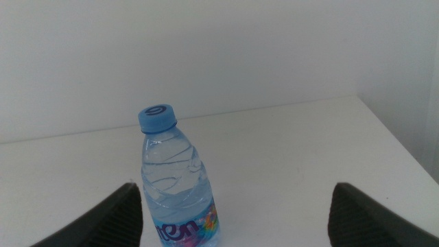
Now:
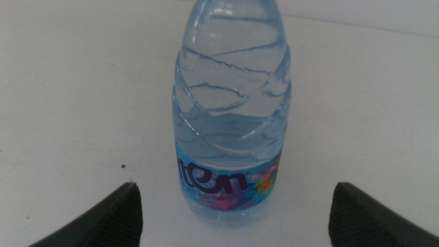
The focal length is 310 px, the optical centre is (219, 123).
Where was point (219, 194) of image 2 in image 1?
[184, 238]
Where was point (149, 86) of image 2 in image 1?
hidden
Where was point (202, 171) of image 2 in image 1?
[170, 227]
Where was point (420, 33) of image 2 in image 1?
[303, 99]
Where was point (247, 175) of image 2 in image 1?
[196, 221]
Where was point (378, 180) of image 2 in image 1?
[284, 204]
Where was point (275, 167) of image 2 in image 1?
[212, 213]
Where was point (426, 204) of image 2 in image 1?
[314, 209]
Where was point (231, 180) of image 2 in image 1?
[187, 226]
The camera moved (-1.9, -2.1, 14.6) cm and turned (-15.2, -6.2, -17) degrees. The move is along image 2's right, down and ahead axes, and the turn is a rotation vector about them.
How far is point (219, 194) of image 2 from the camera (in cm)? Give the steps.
Match in image 1: (184, 238)
Lens distortion: small
Corrected for the turn = (184, 238) rotated by (15.2, 6.2, 17) degrees = (200, 142)
Shift in y = 142 - 194 = -52 px
Pixels from centre = 142 - 123 = 19 px
Depth = (focal length * move down - pixels from centre * move ahead) / shift = (310 * (-2.1) - 19 * 14.6) / (-52) = (-651 - 277.4) / (-52) = -928.4 / (-52) = 17.9 cm
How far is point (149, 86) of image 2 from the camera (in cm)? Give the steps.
Match in image 1: hidden, so can't triangulate
Depth by eye ~ 31.8 cm
